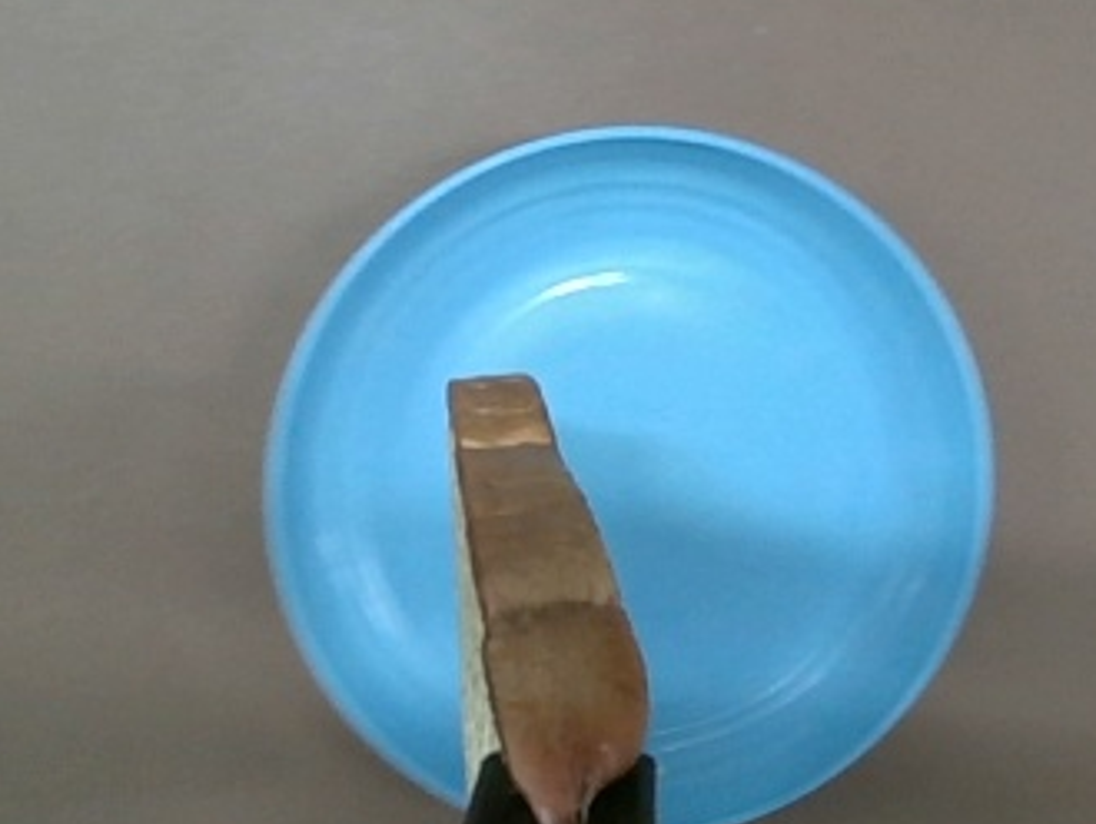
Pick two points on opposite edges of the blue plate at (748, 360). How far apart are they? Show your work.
True size ≈ 20.3 cm
Edges: (276, 416), (984, 534)
Size in pixels = √((984 - 276)² + (534 - 416)²) = 718 px
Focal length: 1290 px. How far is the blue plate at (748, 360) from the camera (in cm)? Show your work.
Distance = focal length · true size / size in pixels = 1290 · 20.3 / 718 = 36.5 cm
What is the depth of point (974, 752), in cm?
40.0
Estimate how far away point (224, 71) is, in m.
0.357
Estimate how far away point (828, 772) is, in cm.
36.6
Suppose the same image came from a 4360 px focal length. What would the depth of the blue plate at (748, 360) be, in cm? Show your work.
Distance = focal length · true size / size in pixels = 4360 · 20.3 / 718 = 123.3 cm
